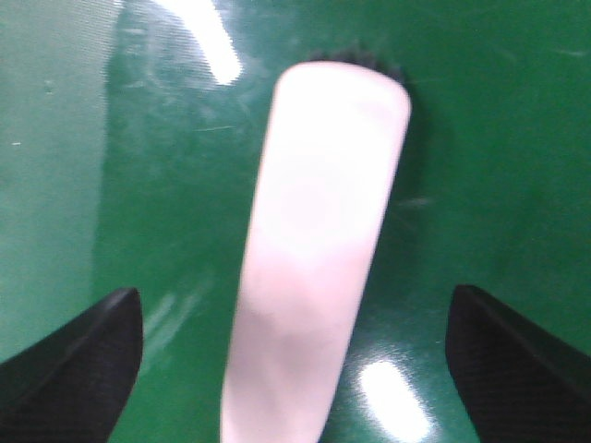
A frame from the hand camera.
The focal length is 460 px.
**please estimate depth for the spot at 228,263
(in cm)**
20.5

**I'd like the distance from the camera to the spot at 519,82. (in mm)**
171

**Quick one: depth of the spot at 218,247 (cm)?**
20.3

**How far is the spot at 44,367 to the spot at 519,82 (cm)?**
17.4

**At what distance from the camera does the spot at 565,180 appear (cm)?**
18.1

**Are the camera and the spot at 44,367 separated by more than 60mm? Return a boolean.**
true

